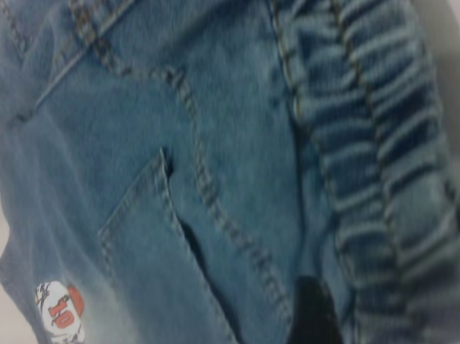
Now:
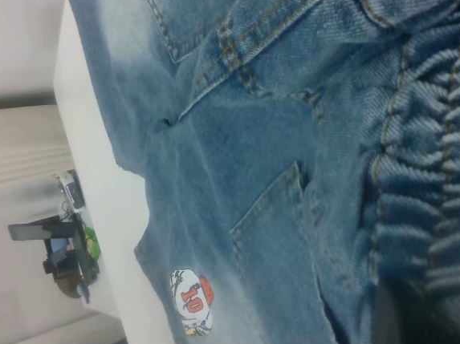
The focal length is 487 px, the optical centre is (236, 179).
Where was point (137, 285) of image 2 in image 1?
[2, 312]
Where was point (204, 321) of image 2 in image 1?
[76, 335]
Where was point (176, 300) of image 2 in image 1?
[43, 317]
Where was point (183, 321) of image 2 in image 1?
[53, 339]
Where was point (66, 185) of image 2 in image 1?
out of view
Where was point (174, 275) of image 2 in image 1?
[39, 289]
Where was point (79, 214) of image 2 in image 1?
out of view
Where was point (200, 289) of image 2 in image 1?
[69, 300]
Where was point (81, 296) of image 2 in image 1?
out of view
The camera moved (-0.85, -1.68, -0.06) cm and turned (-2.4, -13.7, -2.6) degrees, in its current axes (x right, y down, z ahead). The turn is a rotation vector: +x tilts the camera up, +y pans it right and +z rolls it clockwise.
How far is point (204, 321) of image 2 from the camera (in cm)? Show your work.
In image 1: (76, 335)
Lens distortion: small
With the camera's turn undone = (76, 335) rotated by (2.4, 13.7, 2.6) degrees = (193, 301)
Parallax in y = 301 − 321 = -20 px
Pixels from centre = 301 − 179 = 122 px
Depth = (focal length × move down − pixels from centre × move ahead) ÷ parallax = (487 × (-1.68) − 122 × (-0.06)) ÷ (-20) = (-818.16 − (-7.32)) ÷ (-20) = -810.84 ÷ (-20) = 40.5 cm
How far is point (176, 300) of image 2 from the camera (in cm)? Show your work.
In image 1: (43, 317)
Lens distortion: small
With the camera's turn undone = (43, 317) rotated by (2.4, 13.7, 2.6) degrees = (164, 282)
Parallax in y = 282 − 300 = -18 px
Pixels from centre = 282 − 179 = 103 px
Depth = (focal length × move down − pixels from centre × move ahead) ÷ parallax = (487 × (-1.68) − 103 × (-0.06)) ÷ (-18) = (-818.16 − (-6.18)) ÷ (-18) = -811.98 ÷ (-18) = 45.1 cm
